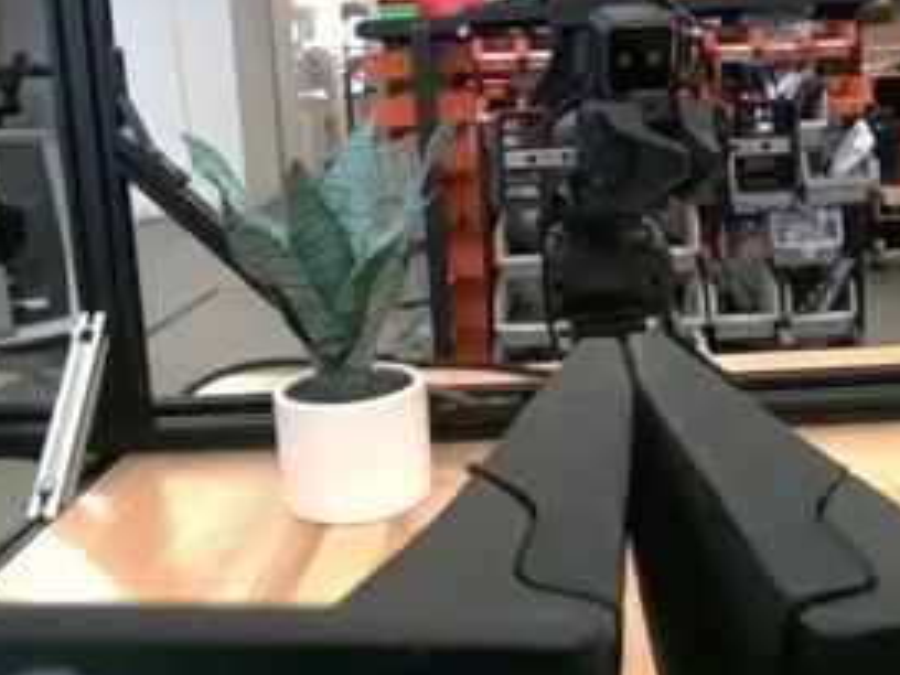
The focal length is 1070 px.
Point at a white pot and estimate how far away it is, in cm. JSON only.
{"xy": [352, 445], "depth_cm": 64.3}
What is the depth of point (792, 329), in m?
2.376
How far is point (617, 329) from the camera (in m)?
0.767
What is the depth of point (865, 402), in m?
0.761
